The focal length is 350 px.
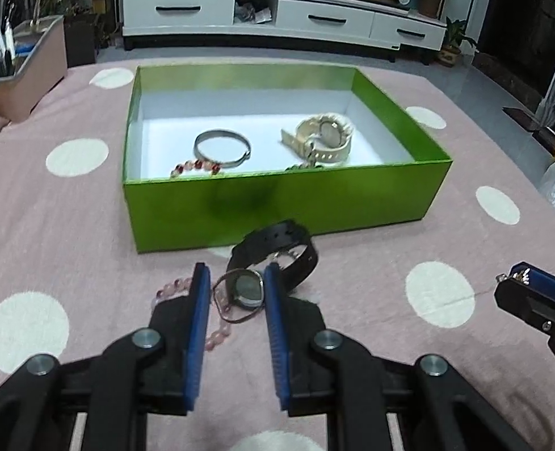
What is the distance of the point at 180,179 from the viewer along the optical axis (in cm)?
21.7

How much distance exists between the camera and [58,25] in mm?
384

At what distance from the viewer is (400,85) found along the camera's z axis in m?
0.586

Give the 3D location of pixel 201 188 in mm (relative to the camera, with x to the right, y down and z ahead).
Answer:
(-50, -24, 227)

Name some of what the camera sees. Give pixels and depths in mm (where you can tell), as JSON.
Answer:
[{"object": "cream watch", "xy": [319, 139]}, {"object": "green box", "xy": [280, 196], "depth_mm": 252}, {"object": "black watch", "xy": [283, 253]}, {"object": "pink bead bracelet", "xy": [215, 338]}, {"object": "silver bangle", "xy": [222, 147]}]

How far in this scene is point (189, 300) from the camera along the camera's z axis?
0.326 feet

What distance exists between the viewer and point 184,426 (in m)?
0.180

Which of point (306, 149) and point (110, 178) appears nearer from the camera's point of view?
point (110, 178)

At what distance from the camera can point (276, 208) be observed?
26.1cm

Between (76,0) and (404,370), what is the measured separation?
2094 millimetres

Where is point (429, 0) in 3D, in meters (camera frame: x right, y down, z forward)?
(1.122, -1.498, 1.886)

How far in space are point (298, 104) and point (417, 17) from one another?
2030 millimetres

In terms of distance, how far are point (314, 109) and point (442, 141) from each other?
0.662ft

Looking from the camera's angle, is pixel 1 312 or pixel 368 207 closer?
pixel 1 312

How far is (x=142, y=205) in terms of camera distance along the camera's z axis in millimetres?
224

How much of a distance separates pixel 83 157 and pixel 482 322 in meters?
0.423

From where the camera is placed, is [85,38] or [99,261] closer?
[99,261]

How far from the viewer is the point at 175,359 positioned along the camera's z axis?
77 mm
